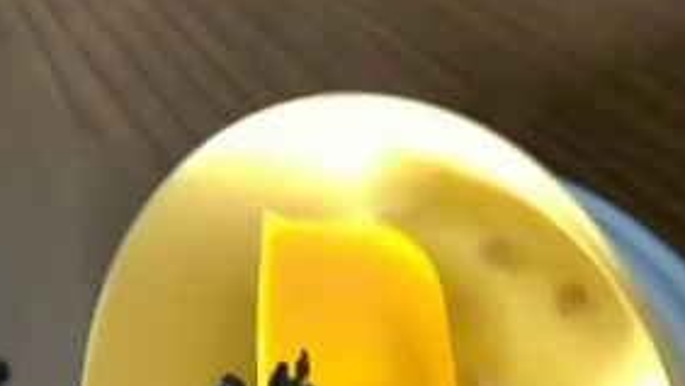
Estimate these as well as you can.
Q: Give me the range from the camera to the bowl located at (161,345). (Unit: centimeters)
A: 17.6 cm
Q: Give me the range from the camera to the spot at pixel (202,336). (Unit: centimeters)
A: 18.3 cm
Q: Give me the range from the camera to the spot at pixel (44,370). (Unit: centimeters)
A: 30.5 cm
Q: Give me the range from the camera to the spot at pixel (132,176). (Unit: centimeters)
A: 29.1 cm
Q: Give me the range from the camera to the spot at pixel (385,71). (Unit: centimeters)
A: 23.7 cm
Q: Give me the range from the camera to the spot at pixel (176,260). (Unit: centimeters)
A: 17.2 cm
